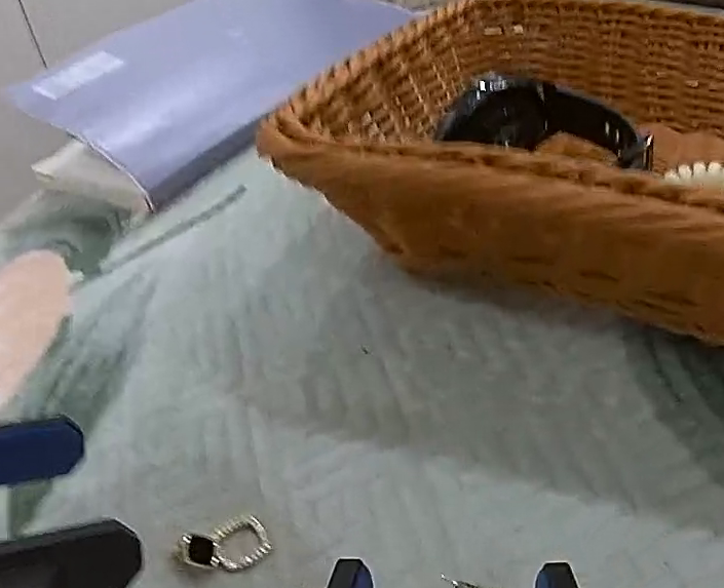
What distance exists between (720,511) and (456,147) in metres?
0.113

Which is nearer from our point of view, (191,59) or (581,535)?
(581,535)

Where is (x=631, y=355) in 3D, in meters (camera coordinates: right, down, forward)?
(0.079, 0.017, 0.174)

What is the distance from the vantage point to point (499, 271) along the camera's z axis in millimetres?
194

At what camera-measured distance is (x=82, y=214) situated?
0.352m

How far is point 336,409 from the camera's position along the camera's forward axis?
18.6 centimetres

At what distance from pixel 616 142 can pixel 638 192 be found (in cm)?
7.6

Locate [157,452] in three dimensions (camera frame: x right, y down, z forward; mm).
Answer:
(-66, 48, 190)

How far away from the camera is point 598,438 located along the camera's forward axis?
0.155m

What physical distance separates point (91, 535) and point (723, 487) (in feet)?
0.500

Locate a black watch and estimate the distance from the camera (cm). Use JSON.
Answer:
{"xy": [540, 120], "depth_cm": 21.6}

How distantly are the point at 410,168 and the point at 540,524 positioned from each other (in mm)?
94

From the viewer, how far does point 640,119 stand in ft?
0.880

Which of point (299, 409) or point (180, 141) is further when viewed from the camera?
point (180, 141)

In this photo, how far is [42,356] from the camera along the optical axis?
0.250 m

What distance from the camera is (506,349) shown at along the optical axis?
0.615 feet

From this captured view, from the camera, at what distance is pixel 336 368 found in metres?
0.199

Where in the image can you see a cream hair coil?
(723, 181)

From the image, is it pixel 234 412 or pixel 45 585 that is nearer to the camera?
pixel 45 585
